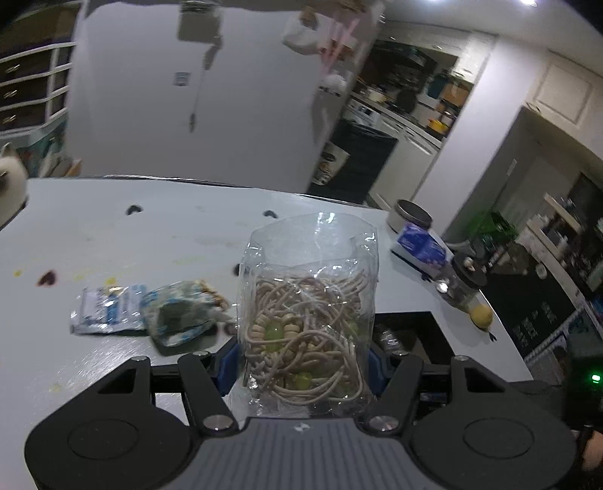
Give me the difference in range between the point at x=516, y=195 and the point at x=467, y=263, the first being farther. (Unit: mm) Use a full sentence. The depth of the point at x=516, y=195 exceeds that of the point at x=467, y=263 by 1123 mm.
Let me know the depth of the white table at x=132, y=245. (Unit: mm) Use a full sentence. The white table at x=132, y=245 appears at a camera distance of 366 mm.
Let me know the depth of the lemon at x=481, y=315. (Unit: mm) Use a full sentence. The estimated depth of the lemon at x=481, y=315 from the camera is 511 mm.
Could you estimate how far the point at x=351, y=48 is from the camera (mm)? Use a full sentence. Along the camera's viewing axis, the point at x=351, y=48 is 845 mm out.
Is it the point at x=259, y=52 or the point at x=471, y=125 that's farther from the camera? Use a full sentence. Between the point at x=259, y=52 and the point at x=471, y=125, the object deeper in the scene is the point at x=471, y=125.
What's the depth of the point at x=443, y=180 in this frame (mm)? Use a full sentence. From where the picture was taken, the point at x=443, y=180 is about 1769 mm away.
Is the point at x=288, y=121 less than 1800 mm out from the lens? Answer yes or no. yes
